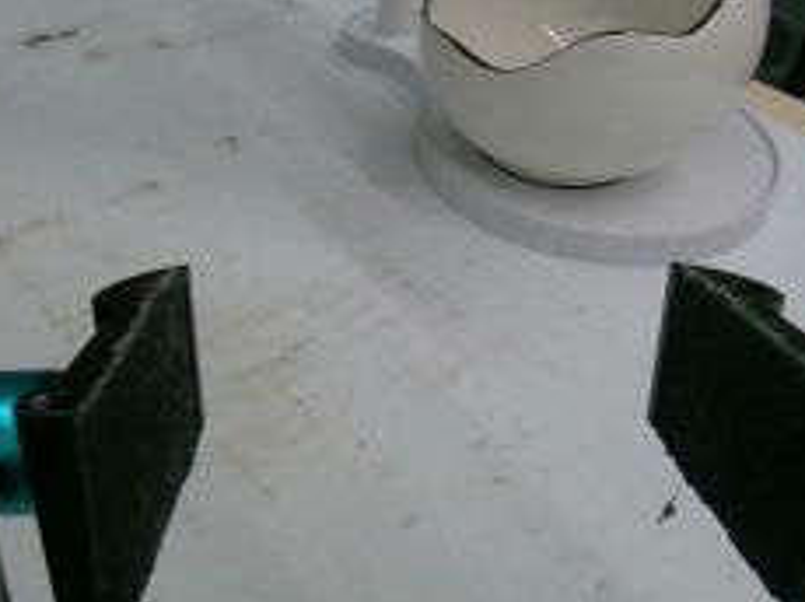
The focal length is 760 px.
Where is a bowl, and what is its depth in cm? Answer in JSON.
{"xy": [582, 106], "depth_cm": 27.1}
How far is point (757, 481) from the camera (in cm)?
8.8
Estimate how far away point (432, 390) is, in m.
0.258
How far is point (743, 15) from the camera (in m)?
0.260
